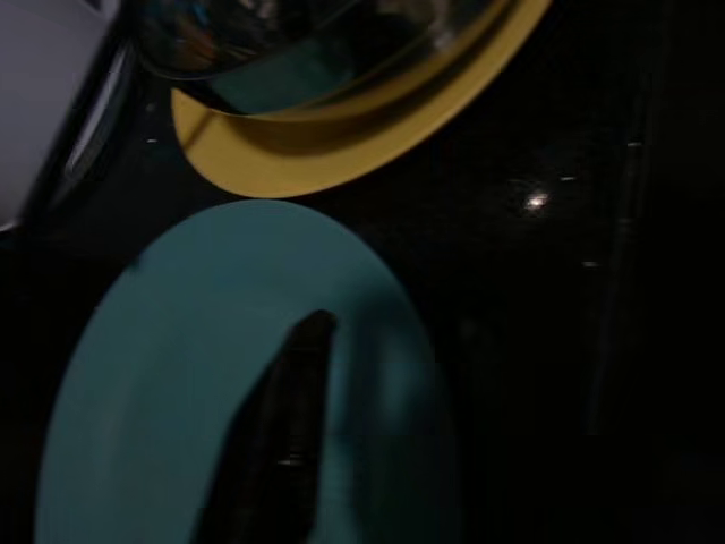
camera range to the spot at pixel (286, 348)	10.8 cm
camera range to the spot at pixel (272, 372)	9.4 cm
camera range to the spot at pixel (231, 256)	18.9 cm
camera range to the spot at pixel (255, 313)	17.9 cm
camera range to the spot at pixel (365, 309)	13.1 cm
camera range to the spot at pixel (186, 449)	19.3 cm
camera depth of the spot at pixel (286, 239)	16.5 cm
